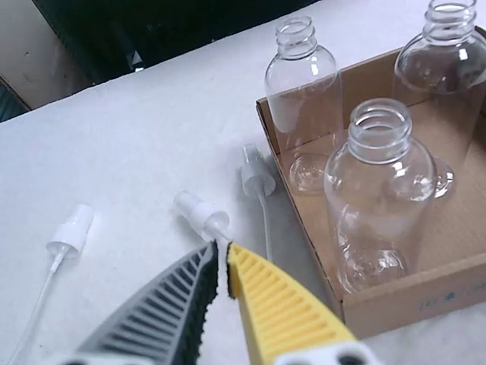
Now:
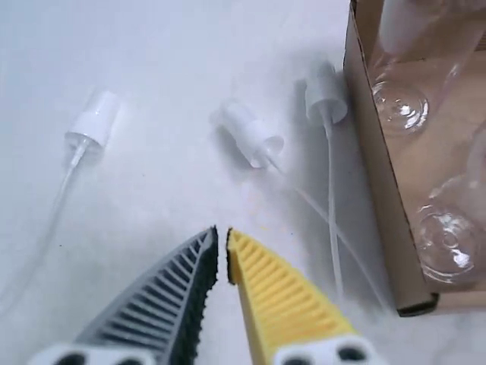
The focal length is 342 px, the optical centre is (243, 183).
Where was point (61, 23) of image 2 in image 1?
[44, 160]
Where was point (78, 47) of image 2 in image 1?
[58, 176]
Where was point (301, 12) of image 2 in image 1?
[234, 119]
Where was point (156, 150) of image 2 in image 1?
[125, 245]
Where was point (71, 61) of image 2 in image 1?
[52, 188]
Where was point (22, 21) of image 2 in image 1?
[11, 165]
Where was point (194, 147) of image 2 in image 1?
[157, 236]
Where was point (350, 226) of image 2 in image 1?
[292, 274]
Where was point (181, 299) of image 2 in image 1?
on the gripper
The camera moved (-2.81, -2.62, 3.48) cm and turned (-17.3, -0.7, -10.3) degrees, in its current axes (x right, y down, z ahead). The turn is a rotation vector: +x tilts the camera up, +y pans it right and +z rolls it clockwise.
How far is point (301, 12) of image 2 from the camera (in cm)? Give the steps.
Same point in image 1: (234, 119)
Lens distortion: small
With the camera's turn undone = (234, 119) rotated by (17.3, 0.7, 10.3) degrees = (260, 2)
Parallax in x = 260 - 301 = -41 px
Pixels from centre = 260 - 243 = 17 px
Depth = (focal length · move right - pixels from centre · move ahead) / parallax = (342 · (-2.81) - 17 · 3.48) / (-41) = (-961.02 - 59.16) / (-41) = -1020.18 / (-41) = 24.9 cm
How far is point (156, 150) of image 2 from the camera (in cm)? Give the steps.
Same point in image 1: (125, 245)
Lens distortion: small
With the camera's turn undone = (125, 245) rotated by (17.3, 0.7, 10.3) degrees = (130, 120)
Parallax in y = 120 - 150 = -30 px
Pixels from centre = 120 - 183 = -63 px
Depth = (focal length · move down - pixels from centre · move ahead) / parallax = (342 · (-2.62) - (-63) · 3.48) / (-30) = (-896.04 - (-219.24)) / (-30) = -676.8 / (-30) = 22.6 cm
